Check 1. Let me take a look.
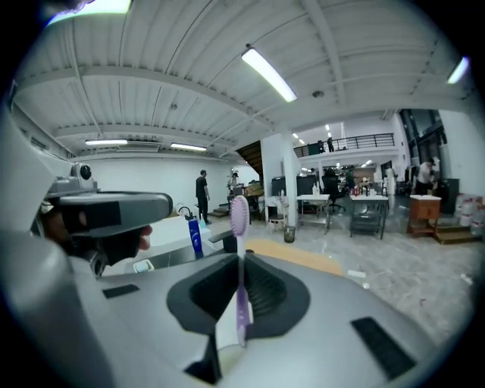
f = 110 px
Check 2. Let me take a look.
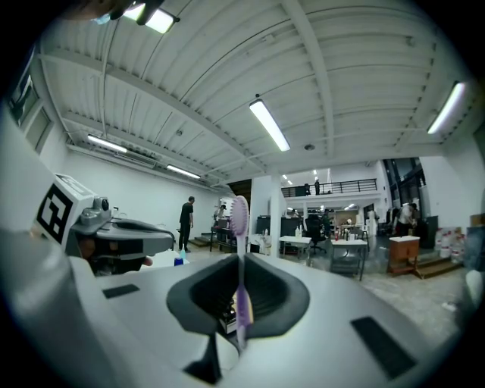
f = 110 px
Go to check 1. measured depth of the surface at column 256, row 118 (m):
2.42
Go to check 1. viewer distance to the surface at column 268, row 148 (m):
3.72
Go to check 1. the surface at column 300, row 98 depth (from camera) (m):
1.85
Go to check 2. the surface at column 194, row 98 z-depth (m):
1.38
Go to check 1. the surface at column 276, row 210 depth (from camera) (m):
2.81
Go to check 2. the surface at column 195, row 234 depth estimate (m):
4.85
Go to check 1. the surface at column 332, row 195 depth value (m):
2.68
